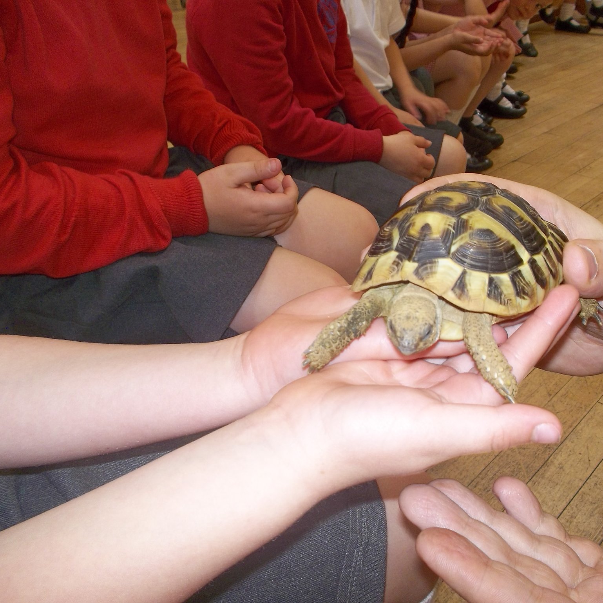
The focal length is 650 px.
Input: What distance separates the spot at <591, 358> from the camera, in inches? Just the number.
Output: 18.8
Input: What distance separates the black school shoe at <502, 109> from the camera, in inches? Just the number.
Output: 54.1
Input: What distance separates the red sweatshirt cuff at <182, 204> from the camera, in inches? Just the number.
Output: 19.3
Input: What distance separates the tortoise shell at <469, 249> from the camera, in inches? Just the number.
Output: 16.4
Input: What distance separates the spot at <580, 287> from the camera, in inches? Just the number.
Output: 14.9
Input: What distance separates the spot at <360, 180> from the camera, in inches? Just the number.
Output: 27.5
